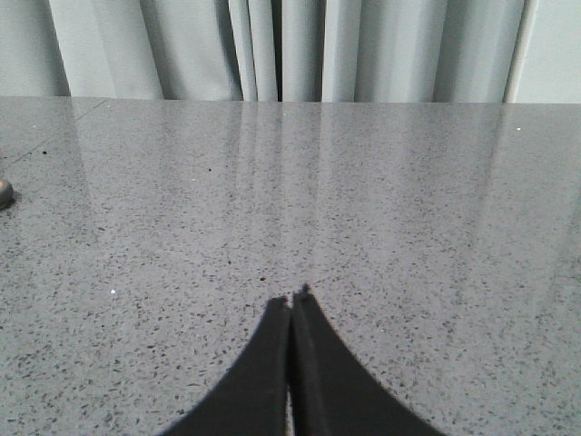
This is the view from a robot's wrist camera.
Between point <320, 55> and point <299, 253>, the one that lies farther from the camera is point <320, 55>.
In terms of distance to the camera, between point <152, 201> and point <554, 329> the larger belongs to point <152, 201>.
The Euclidean distance from point <299, 253> to point <141, 289> measures 9.6 centimetres.
